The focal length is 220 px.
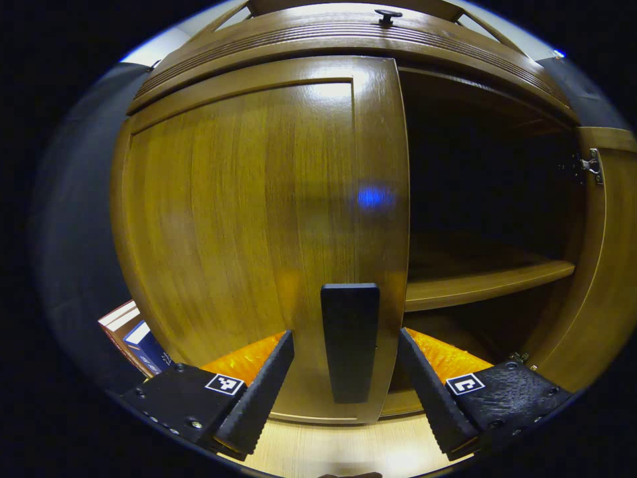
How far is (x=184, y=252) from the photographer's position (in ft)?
0.47

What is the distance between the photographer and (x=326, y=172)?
0.12m

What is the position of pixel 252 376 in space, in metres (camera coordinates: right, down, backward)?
(-0.037, 0.077, -0.083)

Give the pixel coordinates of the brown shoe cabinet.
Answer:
(340,40)

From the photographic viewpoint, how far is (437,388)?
5.8cm

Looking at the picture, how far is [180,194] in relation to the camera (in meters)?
0.13

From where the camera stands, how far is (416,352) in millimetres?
99

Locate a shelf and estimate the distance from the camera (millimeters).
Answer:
[486,279], 140 millimeters

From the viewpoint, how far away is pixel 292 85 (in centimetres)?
10.8

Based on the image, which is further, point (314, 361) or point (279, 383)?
point (314, 361)

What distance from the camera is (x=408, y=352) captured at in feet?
0.36

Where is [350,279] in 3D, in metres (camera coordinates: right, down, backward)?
(0.021, 0.030, -0.134)

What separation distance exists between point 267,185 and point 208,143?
62mm

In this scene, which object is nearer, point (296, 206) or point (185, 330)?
point (296, 206)

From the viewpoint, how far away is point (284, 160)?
12.3 centimetres

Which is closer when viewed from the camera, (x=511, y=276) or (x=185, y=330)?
(x=511, y=276)

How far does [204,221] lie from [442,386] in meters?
0.18

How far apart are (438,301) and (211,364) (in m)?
0.16

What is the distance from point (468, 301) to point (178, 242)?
23.2 centimetres
